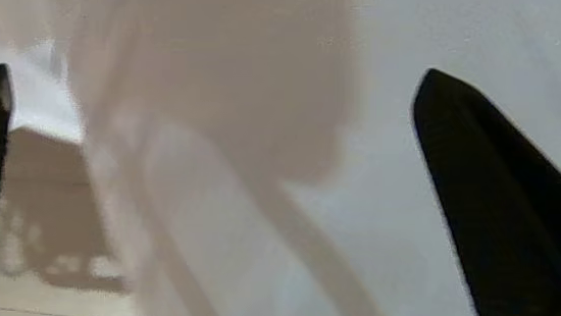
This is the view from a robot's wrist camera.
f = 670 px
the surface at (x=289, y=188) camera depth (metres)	0.274
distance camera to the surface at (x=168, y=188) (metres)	0.275
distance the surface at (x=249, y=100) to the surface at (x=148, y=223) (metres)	0.068
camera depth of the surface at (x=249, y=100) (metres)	0.267
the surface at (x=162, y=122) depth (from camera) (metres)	0.270
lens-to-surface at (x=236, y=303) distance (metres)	0.283
